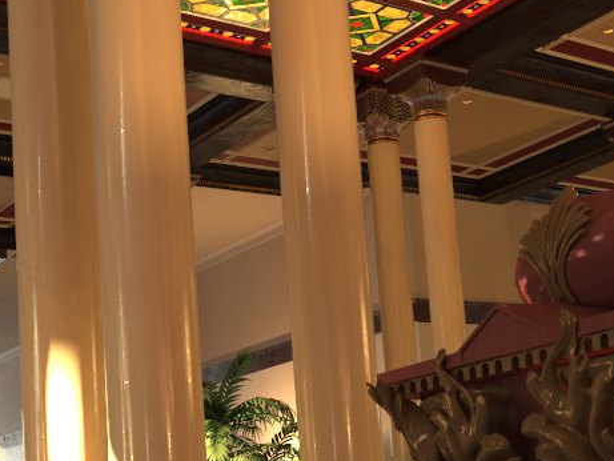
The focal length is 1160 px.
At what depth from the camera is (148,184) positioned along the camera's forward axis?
450 centimetres

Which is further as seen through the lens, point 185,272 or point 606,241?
point 185,272

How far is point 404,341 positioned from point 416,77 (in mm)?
2728

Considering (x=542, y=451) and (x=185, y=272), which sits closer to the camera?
(x=542, y=451)

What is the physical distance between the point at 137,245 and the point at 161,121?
49 centimetres

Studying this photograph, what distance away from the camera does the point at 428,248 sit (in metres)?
11.8

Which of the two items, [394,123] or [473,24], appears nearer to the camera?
[473,24]

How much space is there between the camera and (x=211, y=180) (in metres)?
15.9

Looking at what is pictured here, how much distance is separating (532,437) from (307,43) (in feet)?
13.5

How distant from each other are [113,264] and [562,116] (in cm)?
1130

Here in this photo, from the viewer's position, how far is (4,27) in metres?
11.1

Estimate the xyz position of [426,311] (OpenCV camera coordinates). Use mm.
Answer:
(1728, 1137, 16370)

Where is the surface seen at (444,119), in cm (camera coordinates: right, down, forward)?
(143, -115, 1212)

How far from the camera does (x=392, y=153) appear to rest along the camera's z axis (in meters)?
12.7

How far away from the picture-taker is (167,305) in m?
4.40

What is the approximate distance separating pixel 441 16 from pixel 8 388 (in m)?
20.4

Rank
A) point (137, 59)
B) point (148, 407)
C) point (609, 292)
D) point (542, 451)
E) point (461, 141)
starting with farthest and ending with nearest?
point (461, 141) > point (137, 59) > point (148, 407) > point (609, 292) > point (542, 451)

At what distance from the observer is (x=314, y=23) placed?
515 centimetres

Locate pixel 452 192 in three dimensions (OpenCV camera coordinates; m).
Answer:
(1.50, -0.39, 11.95)

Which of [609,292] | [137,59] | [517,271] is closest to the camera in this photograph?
[609,292]

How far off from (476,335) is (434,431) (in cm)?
15

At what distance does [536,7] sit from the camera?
37.2 feet

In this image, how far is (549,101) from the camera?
44.1 ft
